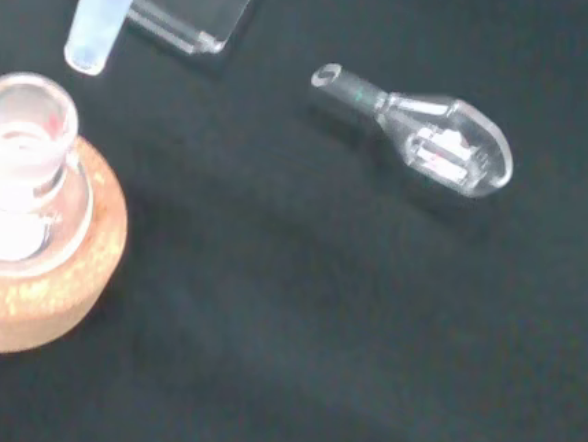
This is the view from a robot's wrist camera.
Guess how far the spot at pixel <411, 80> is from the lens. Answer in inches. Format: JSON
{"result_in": 17.3}

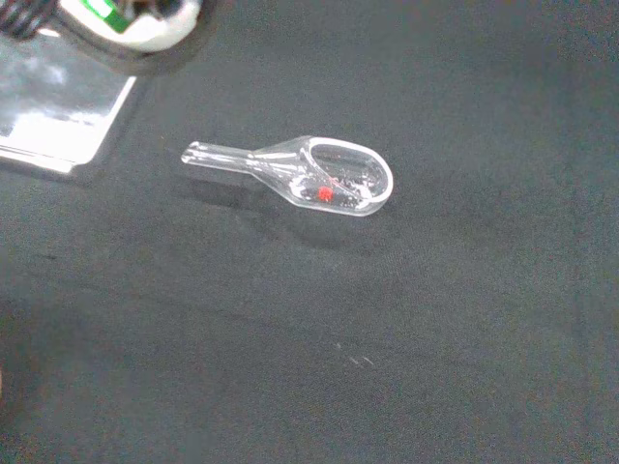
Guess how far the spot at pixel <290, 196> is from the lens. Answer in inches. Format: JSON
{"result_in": 11.8}

